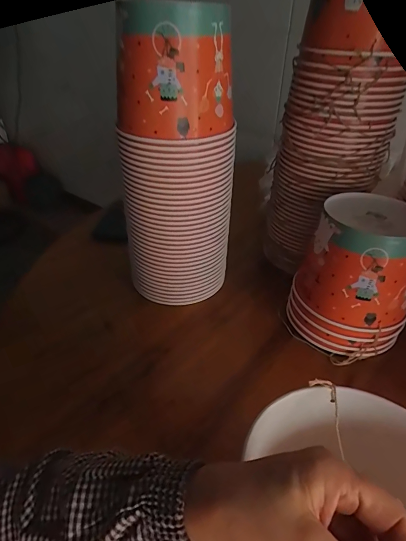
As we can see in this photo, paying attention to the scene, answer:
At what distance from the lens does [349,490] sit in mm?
180

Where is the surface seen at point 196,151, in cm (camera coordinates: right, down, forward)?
(-0.8, -14.6, 44.4)

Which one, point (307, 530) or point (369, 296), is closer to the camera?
point (307, 530)

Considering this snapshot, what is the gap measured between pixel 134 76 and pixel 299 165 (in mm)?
277

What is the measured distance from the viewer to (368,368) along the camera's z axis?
0.493 m

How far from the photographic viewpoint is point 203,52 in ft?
1.262

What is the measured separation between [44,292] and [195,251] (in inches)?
17.63

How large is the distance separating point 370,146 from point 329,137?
0.205 feet

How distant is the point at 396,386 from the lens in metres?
0.477

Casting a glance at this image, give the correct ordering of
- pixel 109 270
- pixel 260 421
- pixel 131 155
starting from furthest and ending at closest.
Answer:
pixel 109 270 > pixel 131 155 > pixel 260 421

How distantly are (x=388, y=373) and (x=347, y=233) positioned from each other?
0.209 meters

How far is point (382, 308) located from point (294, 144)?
266 millimetres

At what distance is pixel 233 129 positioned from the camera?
472 mm

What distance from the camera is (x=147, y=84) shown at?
1.306ft

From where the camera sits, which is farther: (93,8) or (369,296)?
(369,296)

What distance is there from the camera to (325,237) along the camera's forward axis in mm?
464

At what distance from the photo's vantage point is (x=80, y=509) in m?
0.206

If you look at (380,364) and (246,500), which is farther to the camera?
(380,364)

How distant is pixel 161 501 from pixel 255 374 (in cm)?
32.8

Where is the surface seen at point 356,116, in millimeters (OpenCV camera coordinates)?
(205, -206, 484)

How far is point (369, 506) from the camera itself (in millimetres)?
179

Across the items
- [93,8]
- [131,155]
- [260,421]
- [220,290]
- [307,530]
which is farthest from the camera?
[220,290]

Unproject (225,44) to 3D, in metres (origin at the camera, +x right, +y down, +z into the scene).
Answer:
(0.025, -0.251, 0.404)
